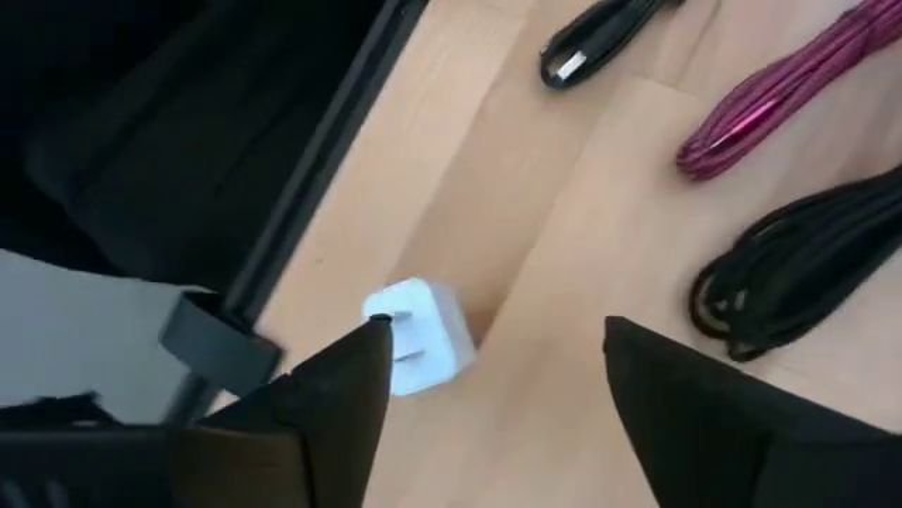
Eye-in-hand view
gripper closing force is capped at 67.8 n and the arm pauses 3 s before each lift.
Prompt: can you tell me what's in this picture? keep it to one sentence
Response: a gripper's two dark fingers are open over a light wooden surface with a small white plug adapter, a few bundled cables, and something black at the upper left.

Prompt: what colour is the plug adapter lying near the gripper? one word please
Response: white

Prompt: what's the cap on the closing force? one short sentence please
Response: the closing force is capped at 67.8 n.

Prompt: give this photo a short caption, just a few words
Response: gripper above charger and bundled cables

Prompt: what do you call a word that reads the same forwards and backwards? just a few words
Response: it's a palindrome

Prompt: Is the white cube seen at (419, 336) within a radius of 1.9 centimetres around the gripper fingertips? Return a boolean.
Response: false

